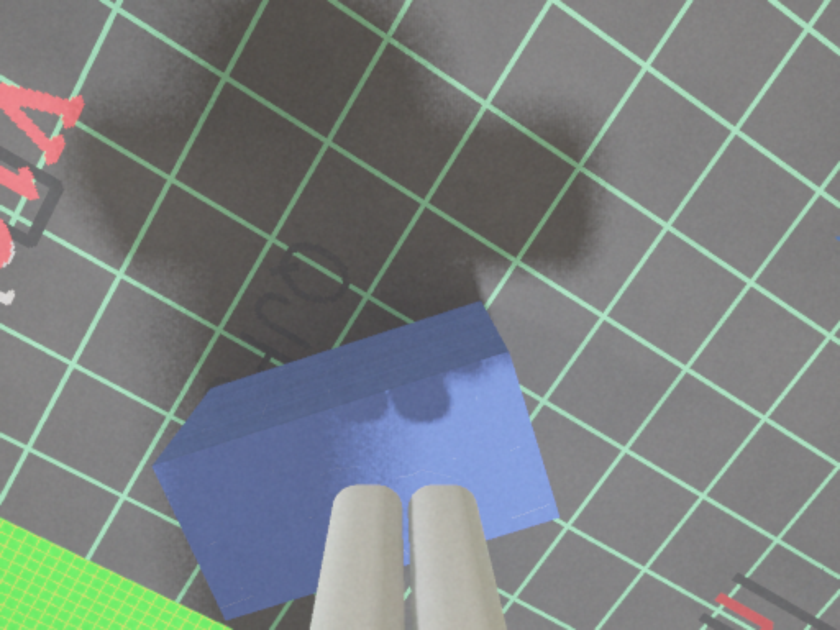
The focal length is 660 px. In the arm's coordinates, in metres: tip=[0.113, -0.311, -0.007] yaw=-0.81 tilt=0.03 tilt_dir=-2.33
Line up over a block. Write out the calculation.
Block: at (342, 433)
Going straight down, the gripper lands at: (403, 431)
Error right in the picture ≈ -0.016 m
Error up in the picture ≈ 0.000 m
Picture right, in the arm's axes = (cos(yaw), sin(yaw)) = (cos(-0.81), sin(-0.81)) = (0.689, -0.724)
Picture up, in the arm's axes = (-sin(yaw), cos(yaw)) = (0.724, 0.689)
Move = error right × picture right + error up × picture up = -0.016 × (0.689, -0.724) + 0.000 × (0.724, 0.689) = (-0.011, 0.012) m
Target = tip + move = (0.113, -0.311) + (-0.011, 0.012) = (0.102, -0.299) m
Distance to move = √((-0.011)² + 0.012²) = 0.016 m
Lined up to begin with (within 0.02 m)? 0.016 < 0.02, so yes
